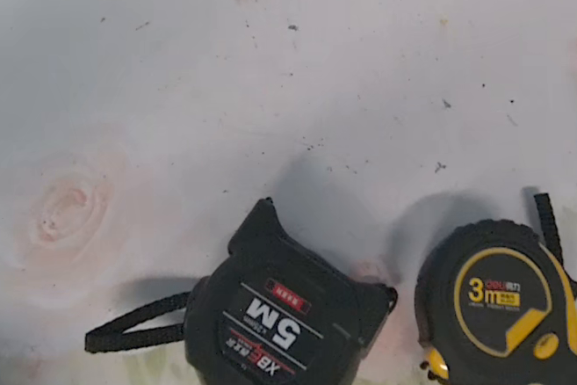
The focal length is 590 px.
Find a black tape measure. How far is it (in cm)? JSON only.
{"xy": [494, 289], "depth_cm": 23.4}
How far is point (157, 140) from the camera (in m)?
0.30
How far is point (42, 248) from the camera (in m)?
0.28
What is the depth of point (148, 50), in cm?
32.4
